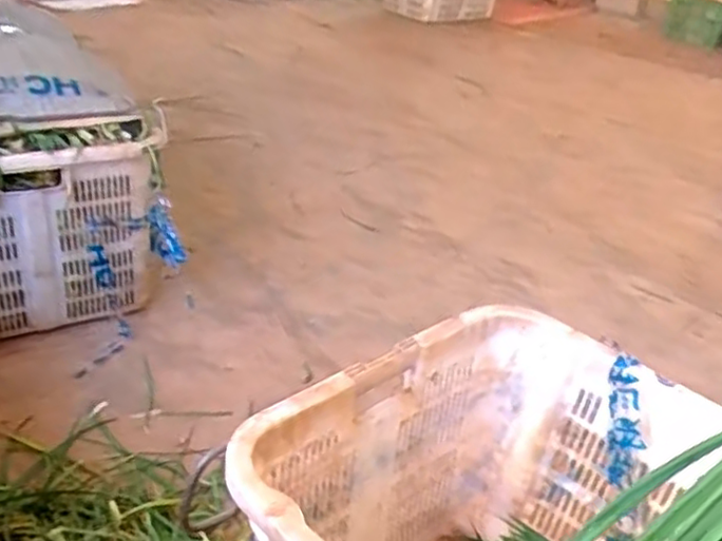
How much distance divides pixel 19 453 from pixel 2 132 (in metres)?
0.49

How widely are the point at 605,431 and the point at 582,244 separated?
3.493ft

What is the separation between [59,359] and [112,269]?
7.64 inches

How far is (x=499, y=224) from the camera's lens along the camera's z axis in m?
1.95

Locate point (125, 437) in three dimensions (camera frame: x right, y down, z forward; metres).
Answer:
(-0.370, 0.261, 1.081)

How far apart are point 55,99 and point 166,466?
60.9 cm

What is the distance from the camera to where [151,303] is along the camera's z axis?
1.38 m

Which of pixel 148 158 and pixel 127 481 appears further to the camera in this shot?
pixel 148 158

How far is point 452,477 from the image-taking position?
961 mm

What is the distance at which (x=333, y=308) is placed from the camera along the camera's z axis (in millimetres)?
1417

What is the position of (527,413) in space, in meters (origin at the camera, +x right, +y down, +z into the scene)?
(0.214, 0.186, 0.913)

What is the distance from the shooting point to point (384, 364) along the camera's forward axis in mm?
751

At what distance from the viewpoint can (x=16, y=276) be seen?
1171mm

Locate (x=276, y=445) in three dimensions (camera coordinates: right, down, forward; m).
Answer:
(-0.080, 0.166, 0.659)

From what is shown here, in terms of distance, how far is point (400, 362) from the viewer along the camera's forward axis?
767 mm

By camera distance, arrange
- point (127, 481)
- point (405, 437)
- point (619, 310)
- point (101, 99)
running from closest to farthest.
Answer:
1. point (405, 437)
2. point (127, 481)
3. point (101, 99)
4. point (619, 310)

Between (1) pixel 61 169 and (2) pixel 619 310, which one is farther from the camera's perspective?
(2) pixel 619 310

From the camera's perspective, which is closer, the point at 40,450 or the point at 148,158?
the point at 40,450

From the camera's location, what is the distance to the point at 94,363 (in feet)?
3.98

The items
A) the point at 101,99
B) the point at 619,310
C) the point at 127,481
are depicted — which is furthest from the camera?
the point at 619,310

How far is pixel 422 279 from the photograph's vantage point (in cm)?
146.1

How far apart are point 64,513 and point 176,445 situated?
0.21 m

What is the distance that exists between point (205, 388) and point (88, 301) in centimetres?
28.8
